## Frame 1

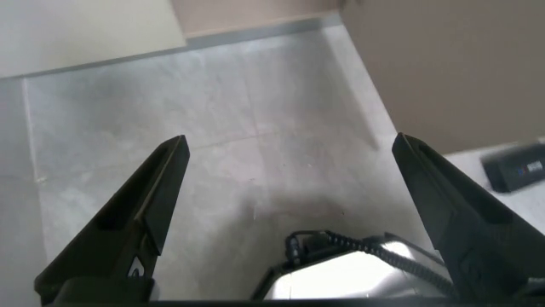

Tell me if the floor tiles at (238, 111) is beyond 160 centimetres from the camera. no
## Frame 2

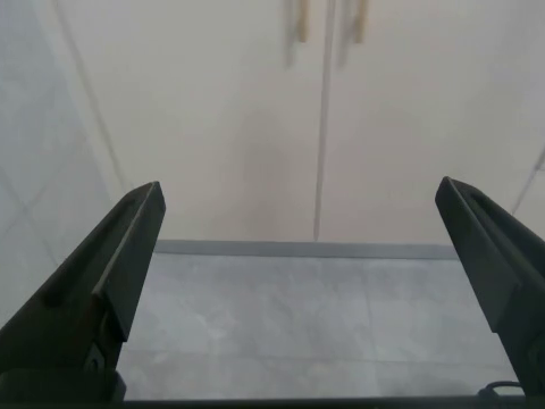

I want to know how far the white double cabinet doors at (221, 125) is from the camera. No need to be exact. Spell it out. sixty-five centimetres
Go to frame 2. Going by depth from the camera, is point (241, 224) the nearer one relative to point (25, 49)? no
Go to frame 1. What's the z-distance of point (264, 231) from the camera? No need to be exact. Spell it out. sixty-nine centimetres
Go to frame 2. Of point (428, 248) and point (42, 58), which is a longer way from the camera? point (428, 248)
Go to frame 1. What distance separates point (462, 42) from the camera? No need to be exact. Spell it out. thirty-seven centimetres
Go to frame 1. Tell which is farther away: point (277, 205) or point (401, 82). point (277, 205)
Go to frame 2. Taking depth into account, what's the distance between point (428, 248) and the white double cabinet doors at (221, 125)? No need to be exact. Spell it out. fifty-eight centimetres
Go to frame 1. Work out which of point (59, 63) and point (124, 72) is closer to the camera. point (59, 63)
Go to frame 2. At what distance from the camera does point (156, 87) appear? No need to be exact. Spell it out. sixty-one centimetres
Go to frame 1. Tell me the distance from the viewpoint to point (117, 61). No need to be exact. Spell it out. seventy-one centimetres
